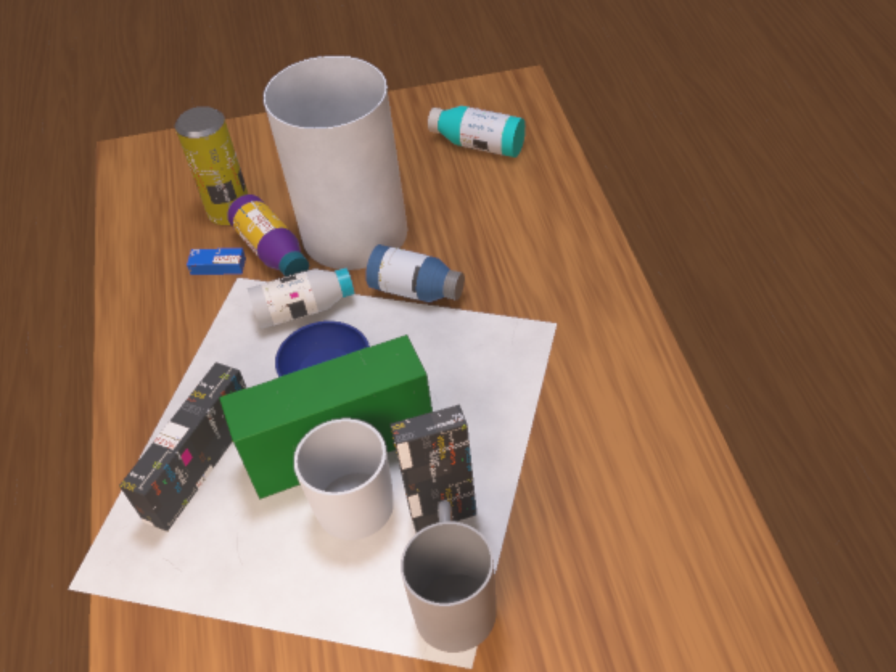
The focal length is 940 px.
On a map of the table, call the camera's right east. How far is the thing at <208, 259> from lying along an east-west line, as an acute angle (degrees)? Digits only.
3
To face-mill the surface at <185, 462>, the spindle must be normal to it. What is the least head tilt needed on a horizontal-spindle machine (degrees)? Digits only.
0
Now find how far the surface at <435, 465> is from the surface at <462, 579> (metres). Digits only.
0.111
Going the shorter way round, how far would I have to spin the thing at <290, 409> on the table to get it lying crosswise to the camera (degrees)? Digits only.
21
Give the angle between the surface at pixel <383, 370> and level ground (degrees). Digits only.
0
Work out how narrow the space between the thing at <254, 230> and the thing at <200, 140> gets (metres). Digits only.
0.010
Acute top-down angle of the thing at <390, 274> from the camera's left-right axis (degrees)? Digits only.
22
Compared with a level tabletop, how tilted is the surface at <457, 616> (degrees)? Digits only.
90
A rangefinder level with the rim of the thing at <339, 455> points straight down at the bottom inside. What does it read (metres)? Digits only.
0.079
